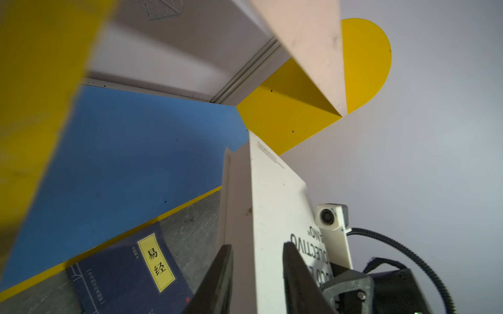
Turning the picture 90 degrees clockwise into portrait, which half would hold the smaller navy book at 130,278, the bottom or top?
top
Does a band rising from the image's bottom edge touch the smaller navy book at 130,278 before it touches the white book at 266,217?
yes
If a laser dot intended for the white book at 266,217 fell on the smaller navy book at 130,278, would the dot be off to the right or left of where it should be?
left
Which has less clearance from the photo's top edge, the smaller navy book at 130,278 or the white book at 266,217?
the white book
